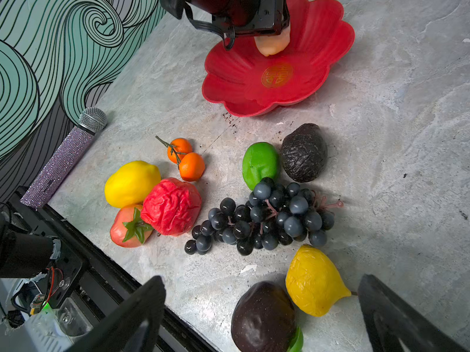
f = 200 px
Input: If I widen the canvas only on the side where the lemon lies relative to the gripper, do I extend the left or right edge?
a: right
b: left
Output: a
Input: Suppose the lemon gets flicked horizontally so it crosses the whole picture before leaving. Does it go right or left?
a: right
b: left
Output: b
